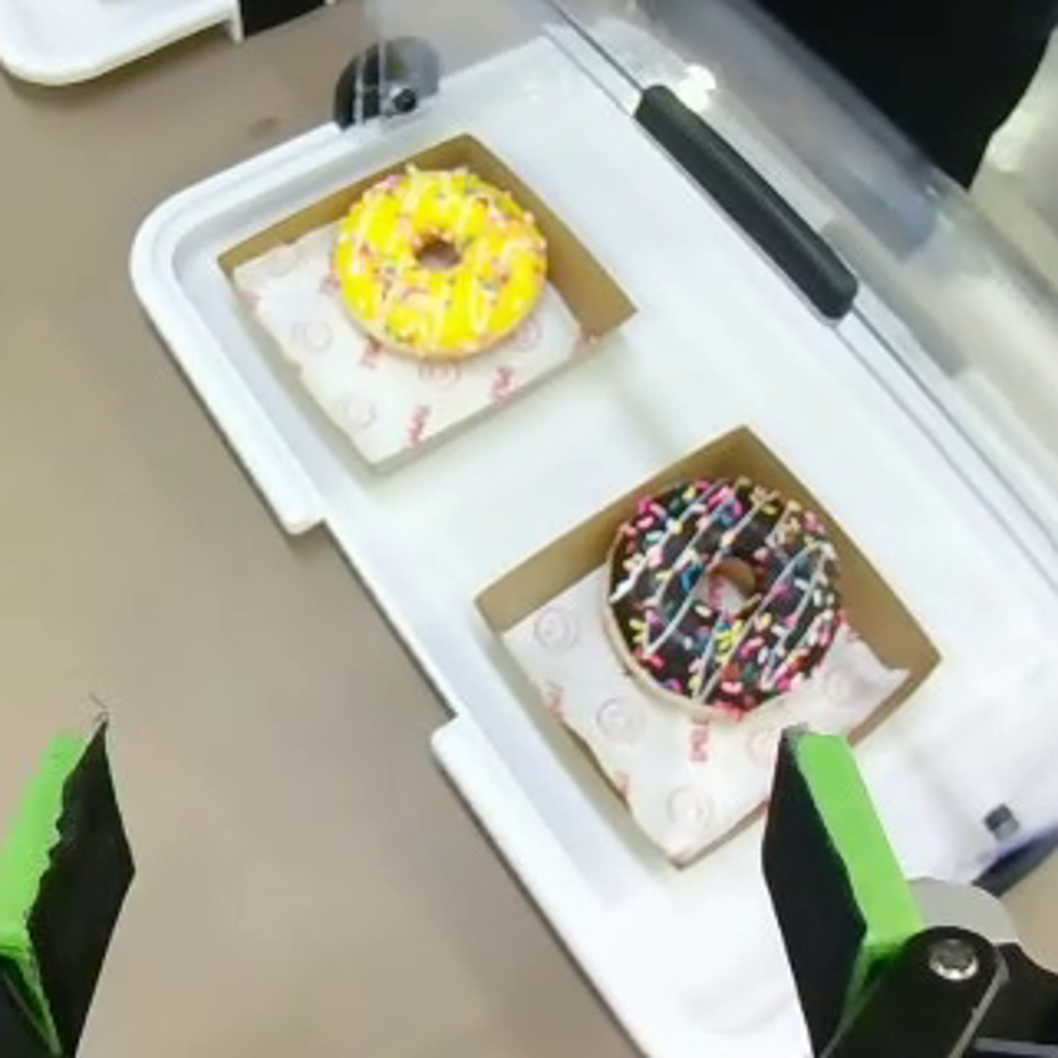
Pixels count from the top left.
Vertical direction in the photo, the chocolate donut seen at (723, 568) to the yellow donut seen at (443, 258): up.
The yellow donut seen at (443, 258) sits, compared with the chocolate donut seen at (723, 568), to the left in the photo.
